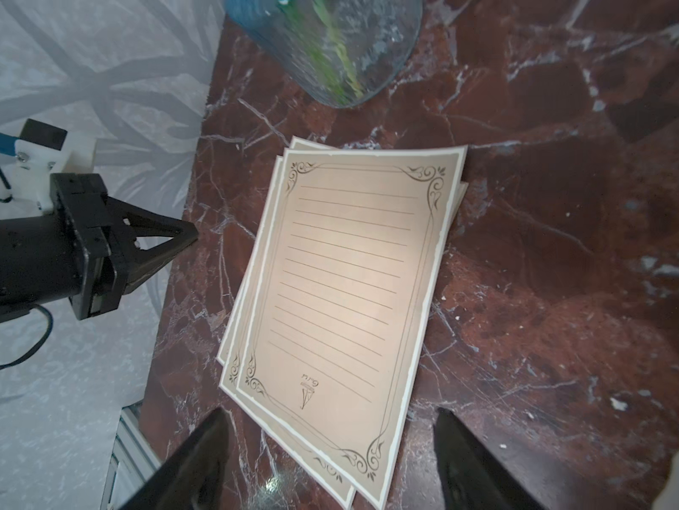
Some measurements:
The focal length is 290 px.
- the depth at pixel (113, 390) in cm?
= 43.9
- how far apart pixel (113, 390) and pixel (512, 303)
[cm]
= 55.9
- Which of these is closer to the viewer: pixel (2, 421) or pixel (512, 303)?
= pixel (512, 303)
